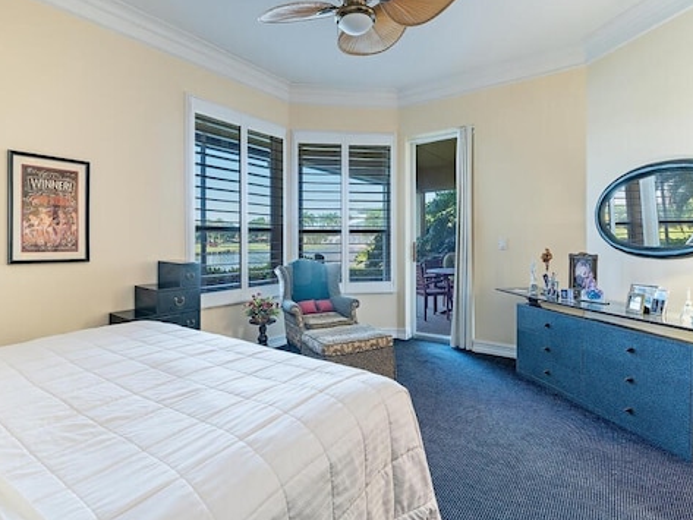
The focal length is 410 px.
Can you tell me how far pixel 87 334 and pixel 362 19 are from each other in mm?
2173

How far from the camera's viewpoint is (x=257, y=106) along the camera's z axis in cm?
432

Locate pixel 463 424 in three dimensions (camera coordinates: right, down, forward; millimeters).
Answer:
(781, 1096, 2875)

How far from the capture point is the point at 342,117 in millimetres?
4878

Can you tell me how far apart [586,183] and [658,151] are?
2.34ft

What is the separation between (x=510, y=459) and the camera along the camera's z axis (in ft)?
8.02

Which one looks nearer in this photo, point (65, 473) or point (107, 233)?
point (65, 473)

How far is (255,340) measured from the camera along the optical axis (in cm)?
431

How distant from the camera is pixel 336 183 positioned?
16.1 feet

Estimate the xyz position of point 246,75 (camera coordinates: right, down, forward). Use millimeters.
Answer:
(-1029, -1899, 4121)

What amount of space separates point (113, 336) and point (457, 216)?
3582mm

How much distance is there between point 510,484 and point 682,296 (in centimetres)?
195

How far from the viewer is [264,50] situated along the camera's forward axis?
3769 millimetres

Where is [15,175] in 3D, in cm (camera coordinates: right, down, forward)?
(-205, -53, 247)

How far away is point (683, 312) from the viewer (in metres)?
2.71

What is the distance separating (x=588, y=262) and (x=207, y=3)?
366cm

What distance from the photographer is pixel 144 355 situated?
181cm

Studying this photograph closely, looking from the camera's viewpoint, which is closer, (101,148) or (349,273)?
(101,148)

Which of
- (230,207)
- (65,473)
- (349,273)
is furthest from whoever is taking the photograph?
(349,273)

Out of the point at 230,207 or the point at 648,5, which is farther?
the point at 230,207

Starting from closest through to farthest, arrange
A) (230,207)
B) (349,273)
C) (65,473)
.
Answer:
(65,473), (230,207), (349,273)

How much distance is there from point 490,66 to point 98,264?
4.06 meters

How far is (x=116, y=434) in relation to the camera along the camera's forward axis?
109 cm
